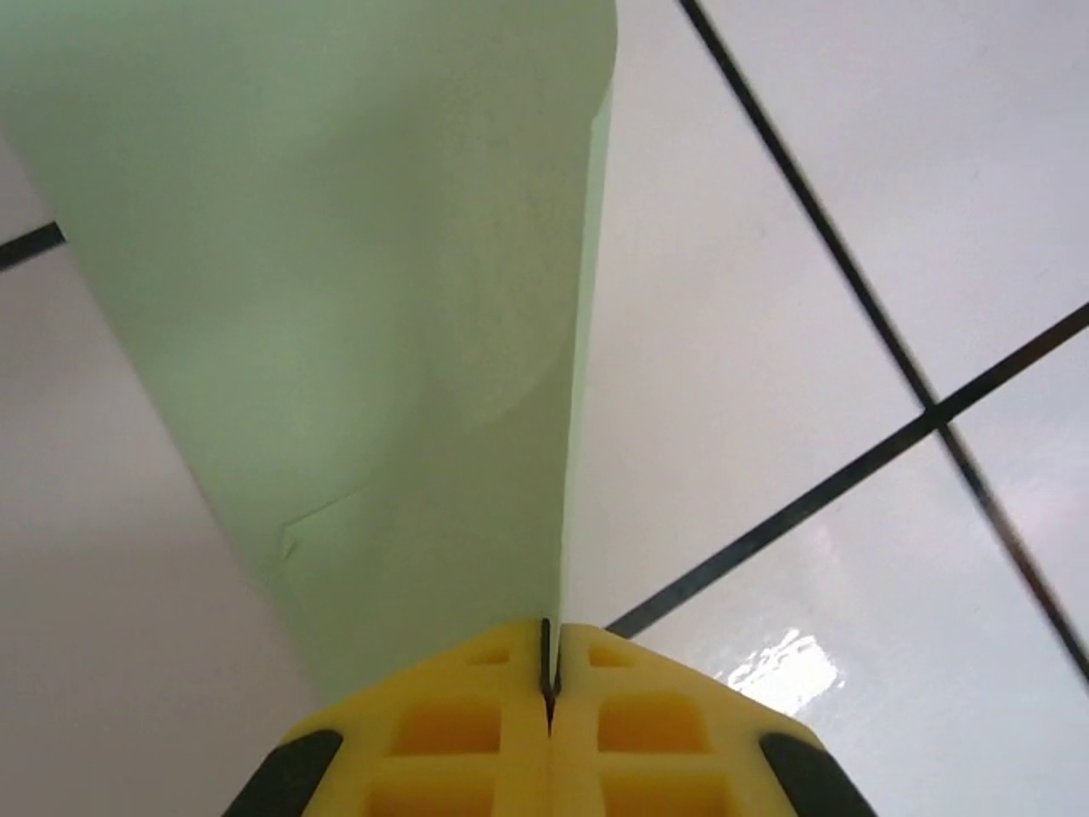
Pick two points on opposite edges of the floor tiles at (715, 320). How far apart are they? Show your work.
True span: about 5.3 cm
Edge pixels: (594, 308), (875, 337)
Apparent span = sqrt((875 - 594)^2 + (337 - 308)^2) = 282 px
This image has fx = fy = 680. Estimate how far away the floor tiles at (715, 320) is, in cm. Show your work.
Depth = focal length * true span / apparent span = 680 * 5.3 / 282 = 12.8 cm
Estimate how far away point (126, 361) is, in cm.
10.4
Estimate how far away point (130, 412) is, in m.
0.103
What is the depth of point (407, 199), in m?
0.112
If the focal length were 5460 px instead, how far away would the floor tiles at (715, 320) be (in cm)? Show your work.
Depth = focal length * true span / apparent span = 5460 * 5.3 / 282 = 102.6 cm
